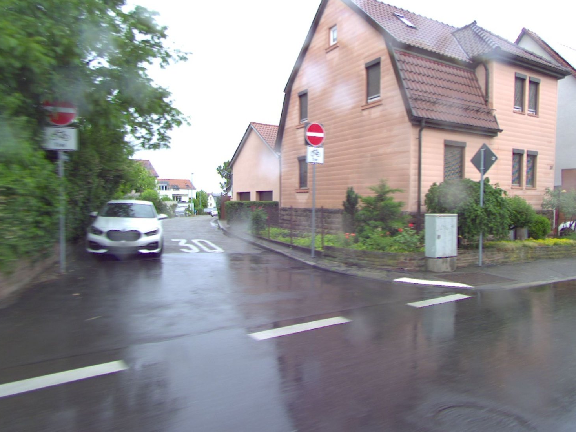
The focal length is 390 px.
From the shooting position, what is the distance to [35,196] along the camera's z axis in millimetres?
7008

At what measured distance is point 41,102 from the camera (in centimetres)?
734

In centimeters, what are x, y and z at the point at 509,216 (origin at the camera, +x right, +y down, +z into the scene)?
(707, 0, 1246)

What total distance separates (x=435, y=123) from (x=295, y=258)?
6320 millimetres

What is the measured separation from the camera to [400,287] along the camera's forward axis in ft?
29.5

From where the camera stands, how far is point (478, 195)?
1018 cm

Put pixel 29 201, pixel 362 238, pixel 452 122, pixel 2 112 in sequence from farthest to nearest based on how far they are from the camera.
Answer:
pixel 452 122 > pixel 362 238 > pixel 29 201 > pixel 2 112

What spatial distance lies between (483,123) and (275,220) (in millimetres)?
9790

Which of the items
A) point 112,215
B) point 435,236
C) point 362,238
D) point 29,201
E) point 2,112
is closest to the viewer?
point 2,112

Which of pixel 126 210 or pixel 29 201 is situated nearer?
pixel 29 201

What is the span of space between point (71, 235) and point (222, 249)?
423 cm

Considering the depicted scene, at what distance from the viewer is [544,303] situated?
1490 centimetres

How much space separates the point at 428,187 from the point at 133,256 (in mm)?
8105

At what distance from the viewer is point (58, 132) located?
7.48m

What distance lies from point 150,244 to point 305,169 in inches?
351

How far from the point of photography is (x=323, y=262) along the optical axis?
380 inches

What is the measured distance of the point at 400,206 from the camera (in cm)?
1245

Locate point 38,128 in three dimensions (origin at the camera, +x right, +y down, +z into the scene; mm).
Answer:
(-4824, -1628, 7353)

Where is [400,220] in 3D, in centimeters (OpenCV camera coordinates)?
(298, 12, 1036)

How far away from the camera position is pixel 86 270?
885cm

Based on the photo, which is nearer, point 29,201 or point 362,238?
point 29,201

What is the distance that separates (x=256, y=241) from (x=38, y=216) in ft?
24.0

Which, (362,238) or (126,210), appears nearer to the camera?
(126,210)
